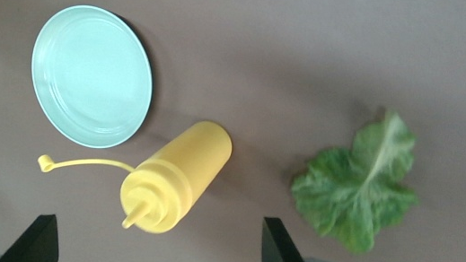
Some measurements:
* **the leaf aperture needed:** 10.8 cm
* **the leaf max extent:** 15.5 cm
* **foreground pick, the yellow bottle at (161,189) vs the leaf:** the yellow bottle
